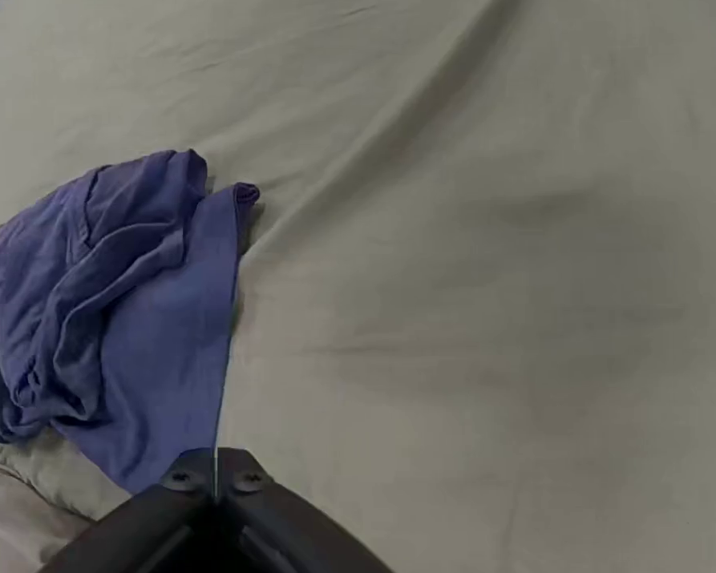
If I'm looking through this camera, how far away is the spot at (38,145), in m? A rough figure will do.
0.41 m
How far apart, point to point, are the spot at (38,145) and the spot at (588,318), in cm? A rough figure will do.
54 cm
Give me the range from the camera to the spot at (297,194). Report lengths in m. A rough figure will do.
0.27 m
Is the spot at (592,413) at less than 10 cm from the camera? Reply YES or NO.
NO
